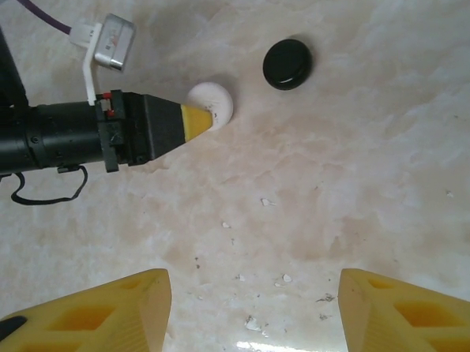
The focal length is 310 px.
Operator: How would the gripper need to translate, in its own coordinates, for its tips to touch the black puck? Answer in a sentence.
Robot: For the jaws to reach the black puck, they need to travel 1 inch right, 1 inch up and 9 inches forward.
